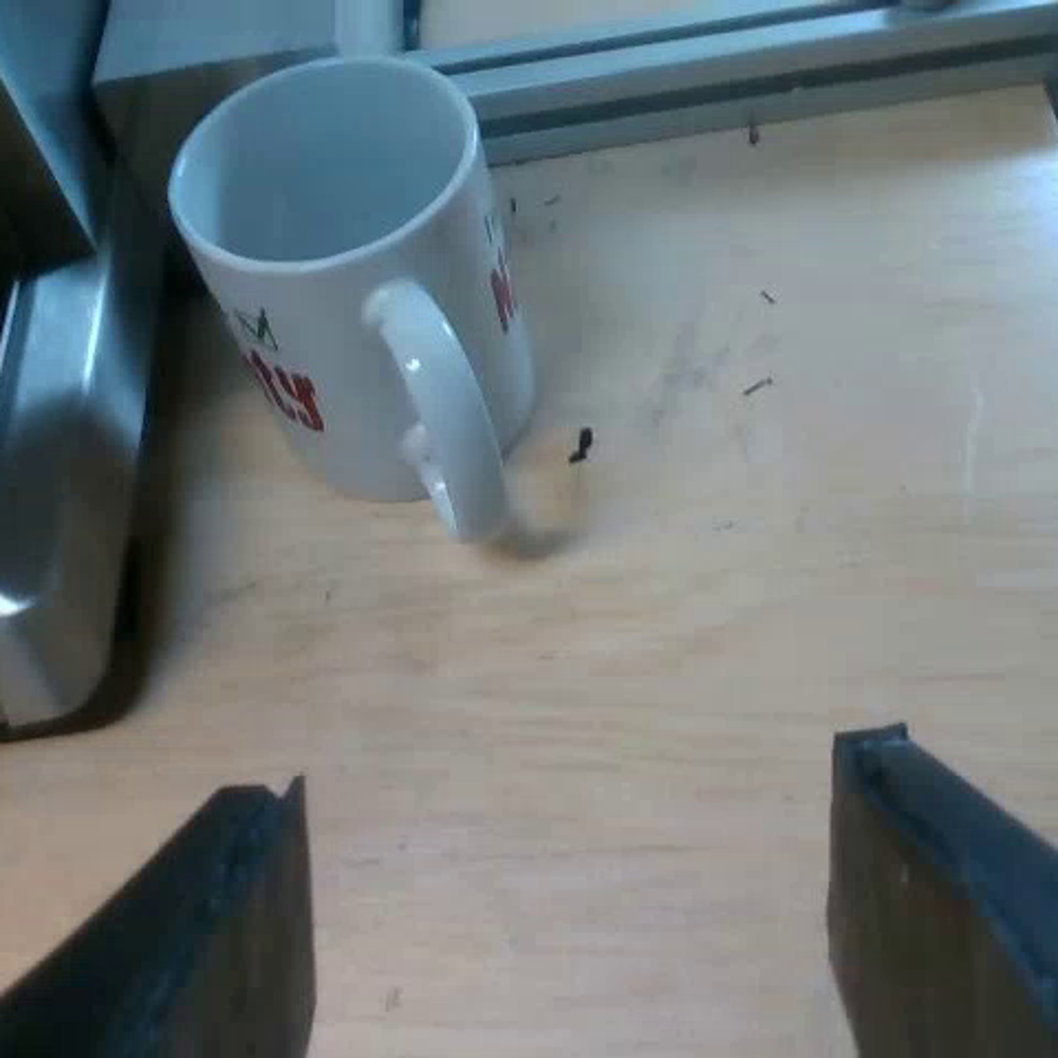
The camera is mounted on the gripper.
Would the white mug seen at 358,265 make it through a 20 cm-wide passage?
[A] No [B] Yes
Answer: B
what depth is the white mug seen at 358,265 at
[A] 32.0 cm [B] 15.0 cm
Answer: A
